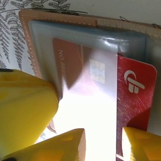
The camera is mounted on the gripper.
> The credit cards at (x=136, y=95) is the target. How far do I shift sideways and vertically to align? I need it in millimetres. No need to be exact. Use signs: + is right and down.
[14, -27]
